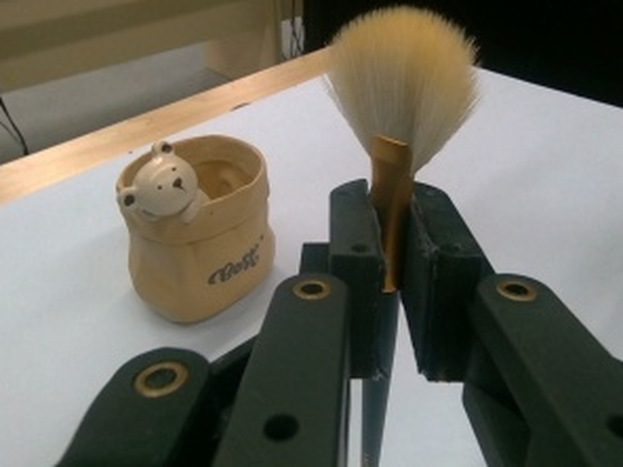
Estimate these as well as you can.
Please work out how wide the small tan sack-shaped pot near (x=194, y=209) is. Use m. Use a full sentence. Edge to edge, the small tan sack-shaped pot near (x=194, y=209) spans 0.07 m.
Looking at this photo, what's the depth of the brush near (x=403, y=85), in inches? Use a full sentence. Seen from the camera, the brush near (x=403, y=85) lies at a depth of 4 in.
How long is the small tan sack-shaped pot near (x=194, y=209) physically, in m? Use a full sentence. Judging from the image, the small tan sack-shaped pot near (x=194, y=209) is about 0.10 m long.
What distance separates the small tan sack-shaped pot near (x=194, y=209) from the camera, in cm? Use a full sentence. The small tan sack-shaped pot near (x=194, y=209) sits 21 cm from the camera.
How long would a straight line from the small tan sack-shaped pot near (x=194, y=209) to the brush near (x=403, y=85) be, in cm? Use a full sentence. The 3D distance between the small tan sack-shaped pot near (x=194, y=209) and the brush near (x=403, y=85) comes to 15 cm.
